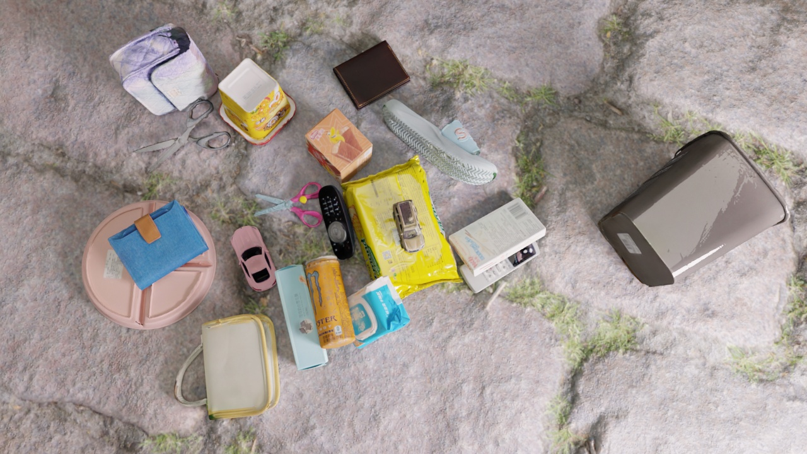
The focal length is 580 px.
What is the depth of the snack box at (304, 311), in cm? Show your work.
Edges: (288, 266), (314, 367)
Real size ≈ 18.0 cm
Size in the image = √((314 - 288)² + (367 - 266)²) = 104 px
Distance from the camera = focal length · real size / size in the image = 580 · 18.0 / 104 = 100.4 cm
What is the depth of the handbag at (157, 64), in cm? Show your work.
Edges: (126, 91), (200, 51)
Real size ≈ 14.5 cm
Size in the image = √((200 - 126)² + (91 - 51)²) = 84 px
Distance from the camera = focal length · real size / size in the image = 580 · 14.5 / 84 = 100.1 cm
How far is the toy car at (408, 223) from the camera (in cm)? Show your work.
Edges: (401, 201), (415, 252)
Real size ≈ 9.0 cm
Size in the image = √((415 - 401)² + (252 - 201)²) = 53 px
Distance from the camera = focal length · real size / size in the image = 580 · 9.0 / 53 = 98.5 cm
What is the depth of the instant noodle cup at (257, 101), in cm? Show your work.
Edges: (226, 75), (281, 128)
Real size ≈ 13.5 cm
Size in the image = √((281 - 226)² + (128 - 75)²) = 76 px
Distance from the camera = focal length · real size / size in the image = 580 · 13.5 / 76 = 103.0 cm
